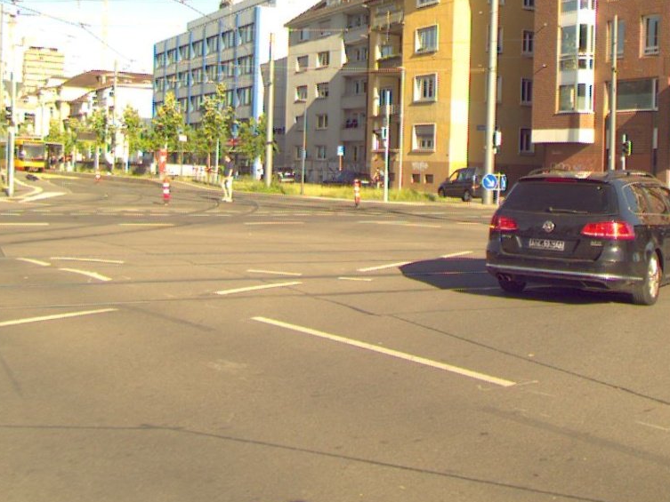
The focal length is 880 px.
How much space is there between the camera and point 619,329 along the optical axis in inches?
321

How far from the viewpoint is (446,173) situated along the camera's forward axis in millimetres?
58736

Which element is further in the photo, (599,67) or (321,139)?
(321,139)

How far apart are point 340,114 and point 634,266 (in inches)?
2691

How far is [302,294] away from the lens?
9.52m

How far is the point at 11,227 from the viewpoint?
16.1m

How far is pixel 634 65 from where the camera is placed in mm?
46379

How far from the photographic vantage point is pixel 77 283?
380 inches

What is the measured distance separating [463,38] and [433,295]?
2025 inches

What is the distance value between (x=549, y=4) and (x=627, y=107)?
25.8ft

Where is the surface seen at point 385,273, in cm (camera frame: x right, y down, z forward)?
(67, 27, 1169)

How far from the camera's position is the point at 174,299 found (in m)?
8.90

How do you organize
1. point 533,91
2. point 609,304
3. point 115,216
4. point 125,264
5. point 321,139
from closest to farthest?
point 609,304
point 125,264
point 115,216
point 533,91
point 321,139

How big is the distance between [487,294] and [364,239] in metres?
6.58

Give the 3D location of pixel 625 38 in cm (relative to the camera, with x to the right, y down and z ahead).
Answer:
(1572, -1105, 4696)

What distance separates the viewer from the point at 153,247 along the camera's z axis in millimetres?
13845

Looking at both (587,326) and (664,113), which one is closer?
(587,326)

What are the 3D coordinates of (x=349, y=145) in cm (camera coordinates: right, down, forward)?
(130, -902, 7723)

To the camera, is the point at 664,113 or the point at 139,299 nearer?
the point at 139,299

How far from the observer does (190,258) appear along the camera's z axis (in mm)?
12526

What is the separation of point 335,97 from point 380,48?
24.8 ft

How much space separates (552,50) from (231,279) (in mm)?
43786

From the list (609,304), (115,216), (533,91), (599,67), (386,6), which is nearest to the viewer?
(609,304)
